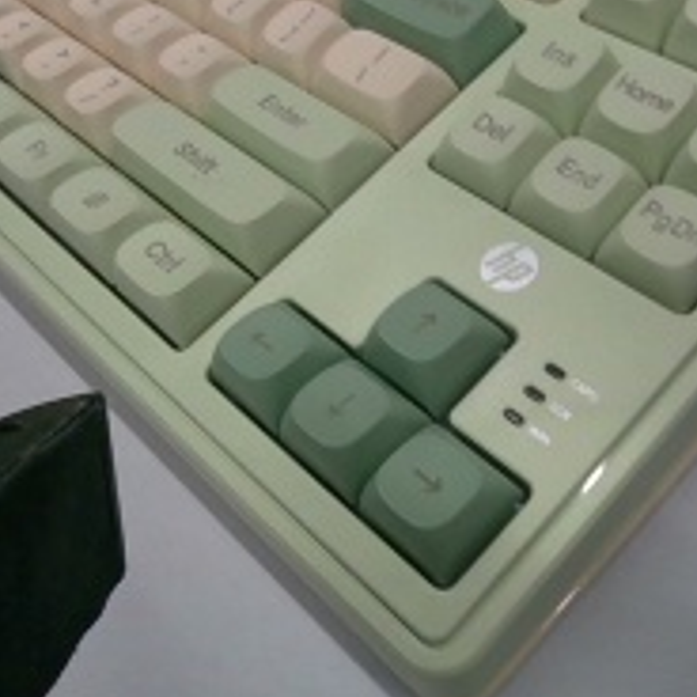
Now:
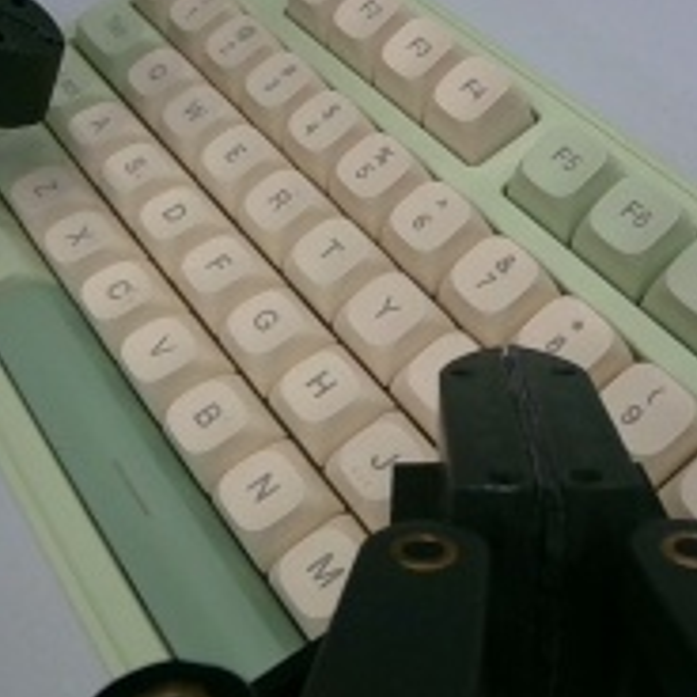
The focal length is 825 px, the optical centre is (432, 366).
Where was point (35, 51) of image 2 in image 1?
out of view
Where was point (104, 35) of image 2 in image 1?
out of view
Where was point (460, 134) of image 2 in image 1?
out of view
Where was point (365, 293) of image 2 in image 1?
out of view
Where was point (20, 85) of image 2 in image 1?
out of view
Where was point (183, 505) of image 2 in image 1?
out of view
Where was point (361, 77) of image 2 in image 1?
out of view
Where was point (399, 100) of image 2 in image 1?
out of view
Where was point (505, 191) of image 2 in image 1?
out of view
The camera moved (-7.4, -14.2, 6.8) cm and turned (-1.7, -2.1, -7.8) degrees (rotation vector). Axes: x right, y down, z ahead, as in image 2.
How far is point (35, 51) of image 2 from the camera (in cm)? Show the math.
Match in image 1: out of view, so can't triangulate
Estimated depth: about 16.0 cm
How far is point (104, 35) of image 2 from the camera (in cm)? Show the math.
Match in image 1: out of view, so can't triangulate
Estimated depth: about 21.0 cm
